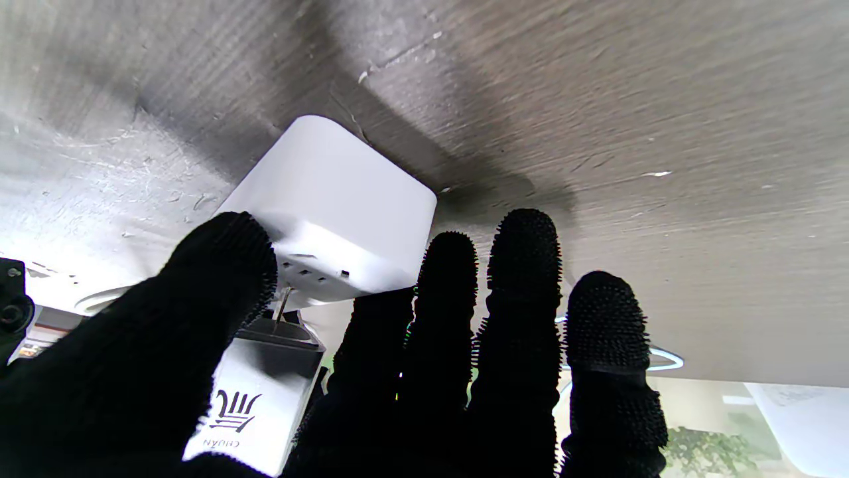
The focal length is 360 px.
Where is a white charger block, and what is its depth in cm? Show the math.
Location: (340, 206)
Endpoints: (257, 164), (400, 287)
Size in the image = √((400 - 257)² + (287 - 164)²) = 189 px
Physical size ≈ 4.8 cm
Distance = focal length · physical size / size in the image = 360 · 4.8 / 189 = 9.1 cm
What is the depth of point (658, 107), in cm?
7.1
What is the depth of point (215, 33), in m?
0.07
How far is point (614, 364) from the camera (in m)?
0.09
